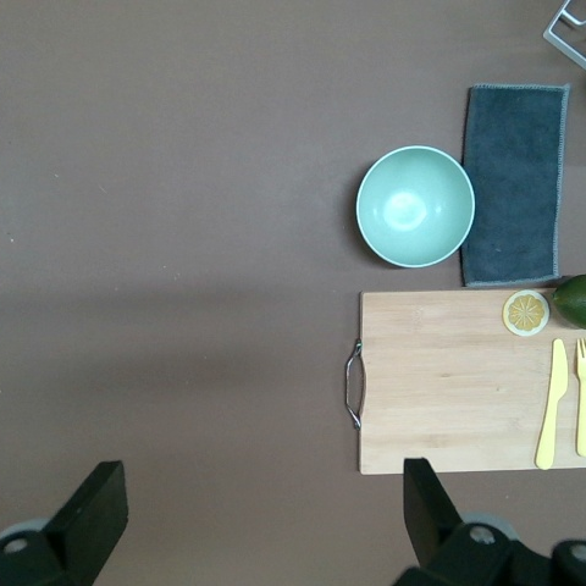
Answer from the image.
- Let me know whether the lemon slice exceeds 10 cm in width. Answer in JSON.
- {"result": false}
- What depth does the camera see the lemon slice at (cm)? Answer in JSON.
- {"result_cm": 58.1}
